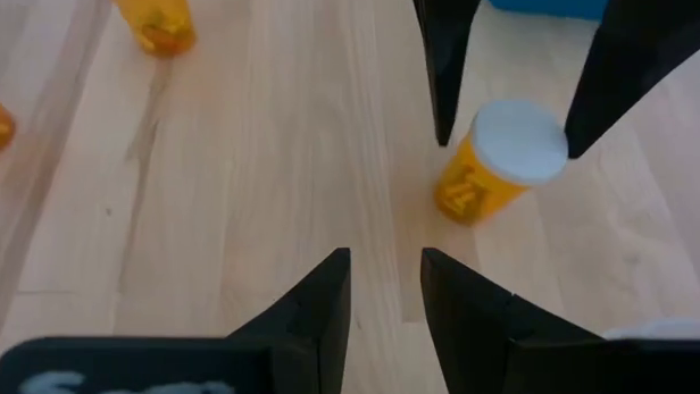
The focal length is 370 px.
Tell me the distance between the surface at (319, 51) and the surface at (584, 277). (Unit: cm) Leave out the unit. 22.3
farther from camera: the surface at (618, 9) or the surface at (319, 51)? surface at (319, 51)
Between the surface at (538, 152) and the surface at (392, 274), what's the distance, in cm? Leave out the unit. 9.3
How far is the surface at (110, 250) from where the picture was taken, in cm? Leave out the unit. 18.4
